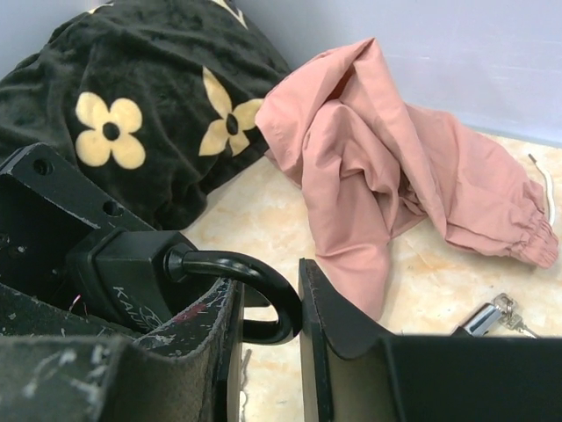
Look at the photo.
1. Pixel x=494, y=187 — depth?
0.404 m
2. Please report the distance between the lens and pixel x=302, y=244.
0.519 m
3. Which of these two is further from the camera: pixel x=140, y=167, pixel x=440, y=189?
Pixel x=140, y=167
